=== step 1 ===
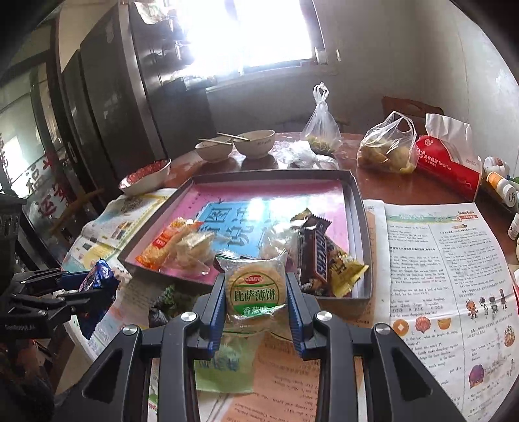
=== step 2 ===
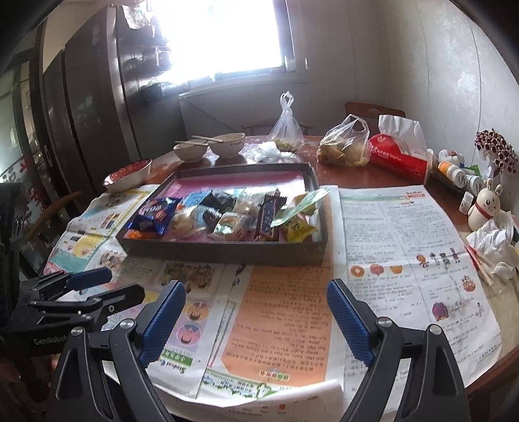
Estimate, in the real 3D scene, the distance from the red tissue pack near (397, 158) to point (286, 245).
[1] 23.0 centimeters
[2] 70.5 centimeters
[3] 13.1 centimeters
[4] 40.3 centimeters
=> 4
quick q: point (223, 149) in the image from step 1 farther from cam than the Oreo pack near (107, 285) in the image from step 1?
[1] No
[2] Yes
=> 2
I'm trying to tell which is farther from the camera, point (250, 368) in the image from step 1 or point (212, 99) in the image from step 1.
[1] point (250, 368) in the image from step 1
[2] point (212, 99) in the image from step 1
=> 2
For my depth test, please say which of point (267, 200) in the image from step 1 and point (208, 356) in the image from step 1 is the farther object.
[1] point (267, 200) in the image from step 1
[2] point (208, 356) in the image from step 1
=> 1
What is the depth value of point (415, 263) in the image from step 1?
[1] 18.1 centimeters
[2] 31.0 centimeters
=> 1
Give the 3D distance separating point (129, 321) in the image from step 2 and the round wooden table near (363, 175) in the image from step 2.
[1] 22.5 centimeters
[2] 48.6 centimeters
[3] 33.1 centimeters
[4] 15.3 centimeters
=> 2
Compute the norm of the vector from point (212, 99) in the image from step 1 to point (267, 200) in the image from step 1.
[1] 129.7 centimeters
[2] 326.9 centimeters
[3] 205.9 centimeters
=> 1
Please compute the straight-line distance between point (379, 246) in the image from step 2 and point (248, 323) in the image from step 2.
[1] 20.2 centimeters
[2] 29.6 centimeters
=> 1
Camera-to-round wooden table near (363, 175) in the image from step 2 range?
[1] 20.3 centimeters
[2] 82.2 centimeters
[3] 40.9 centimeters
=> 3
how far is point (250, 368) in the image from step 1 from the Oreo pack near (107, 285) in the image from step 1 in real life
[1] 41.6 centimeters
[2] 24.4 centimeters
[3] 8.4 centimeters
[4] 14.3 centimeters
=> 4
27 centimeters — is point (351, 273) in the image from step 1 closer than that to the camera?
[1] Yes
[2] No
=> 1
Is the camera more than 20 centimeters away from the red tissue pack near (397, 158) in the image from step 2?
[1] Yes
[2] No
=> 1
